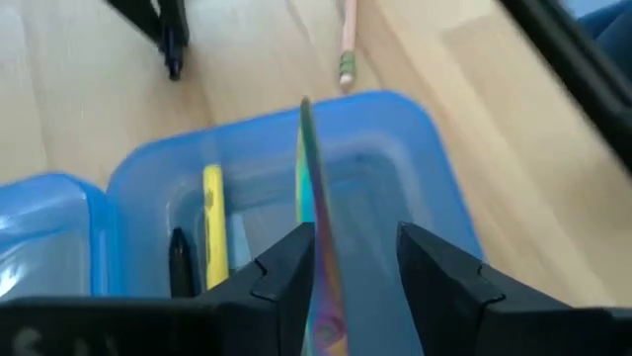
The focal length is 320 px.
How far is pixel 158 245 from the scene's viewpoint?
152 millimetres

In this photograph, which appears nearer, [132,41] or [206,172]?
[206,172]

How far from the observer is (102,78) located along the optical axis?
0.617 ft

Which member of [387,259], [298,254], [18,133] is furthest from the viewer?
[18,133]

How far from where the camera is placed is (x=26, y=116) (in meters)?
0.182

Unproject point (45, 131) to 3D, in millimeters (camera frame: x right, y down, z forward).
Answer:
(-155, -28, 179)

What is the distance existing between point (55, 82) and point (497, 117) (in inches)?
10.00

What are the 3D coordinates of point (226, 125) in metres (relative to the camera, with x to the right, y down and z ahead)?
(-0.049, -0.030, 0.171)

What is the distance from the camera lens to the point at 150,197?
0.158 meters

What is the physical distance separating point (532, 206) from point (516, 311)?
123 millimetres

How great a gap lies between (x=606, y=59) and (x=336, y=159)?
153 millimetres

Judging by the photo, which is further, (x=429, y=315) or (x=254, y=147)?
(x=254, y=147)

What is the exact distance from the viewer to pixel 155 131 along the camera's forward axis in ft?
0.575

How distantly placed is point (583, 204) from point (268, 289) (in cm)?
16.4

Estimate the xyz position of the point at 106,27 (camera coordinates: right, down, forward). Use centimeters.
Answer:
(-13.4, -9.7, 19.9)

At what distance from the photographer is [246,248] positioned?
0.503 ft

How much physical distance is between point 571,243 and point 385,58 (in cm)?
13.2

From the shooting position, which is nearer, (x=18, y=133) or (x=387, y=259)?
(x=387, y=259)

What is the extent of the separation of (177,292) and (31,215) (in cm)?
8.5

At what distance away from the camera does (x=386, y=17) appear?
0.193 m

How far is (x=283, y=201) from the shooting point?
160 millimetres

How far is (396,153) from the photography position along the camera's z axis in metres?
0.164

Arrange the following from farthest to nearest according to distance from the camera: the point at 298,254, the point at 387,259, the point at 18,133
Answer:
the point at 18,133 > the point at 387,259 > the point at 298,254
